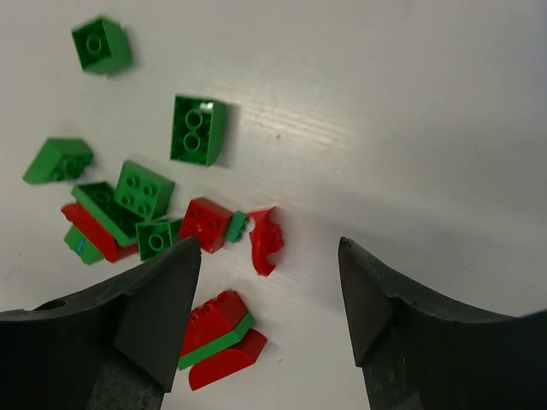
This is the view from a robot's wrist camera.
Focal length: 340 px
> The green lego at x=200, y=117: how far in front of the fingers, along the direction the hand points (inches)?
around 4.6 inches
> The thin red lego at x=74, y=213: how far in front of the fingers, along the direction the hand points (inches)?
around 3.2 inches
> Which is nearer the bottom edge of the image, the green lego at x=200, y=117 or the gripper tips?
the gripper tips
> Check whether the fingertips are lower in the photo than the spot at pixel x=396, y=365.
nope
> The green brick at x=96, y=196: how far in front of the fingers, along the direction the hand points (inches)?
around 3.7 inches
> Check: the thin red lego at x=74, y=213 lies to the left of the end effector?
yep
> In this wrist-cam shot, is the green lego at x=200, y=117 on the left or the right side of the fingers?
left
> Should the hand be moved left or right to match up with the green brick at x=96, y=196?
left
